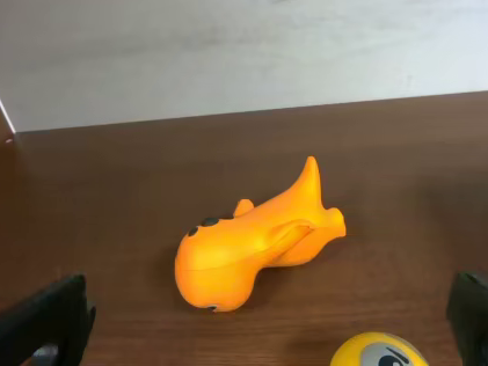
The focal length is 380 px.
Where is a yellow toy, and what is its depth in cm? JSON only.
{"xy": [276, 234], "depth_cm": 28.2}
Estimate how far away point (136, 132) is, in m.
0.611
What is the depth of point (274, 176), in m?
0.450
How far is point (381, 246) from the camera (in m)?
0.334
